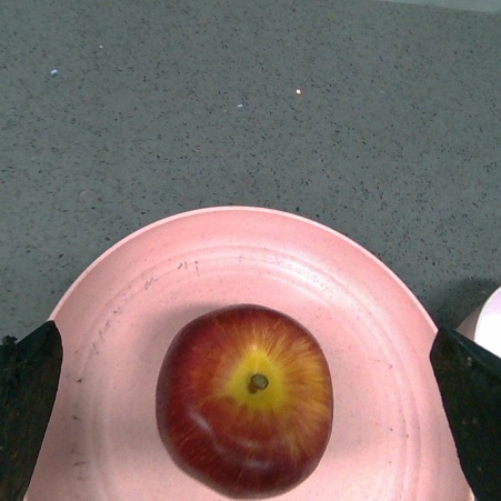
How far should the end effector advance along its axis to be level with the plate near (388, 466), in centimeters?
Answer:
6.7 centimeters
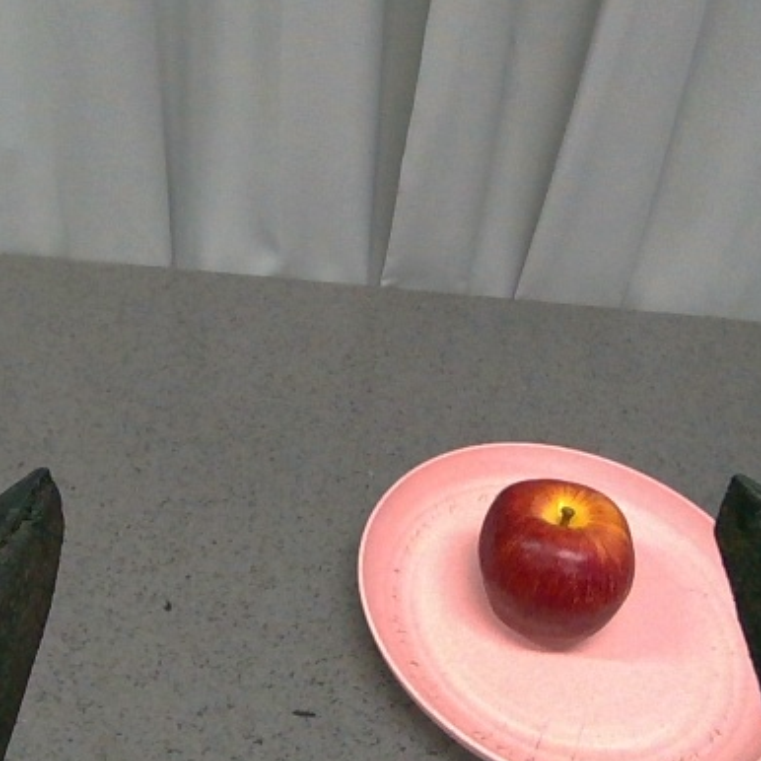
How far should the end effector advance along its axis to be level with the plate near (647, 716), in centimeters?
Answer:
16.2 centimeters
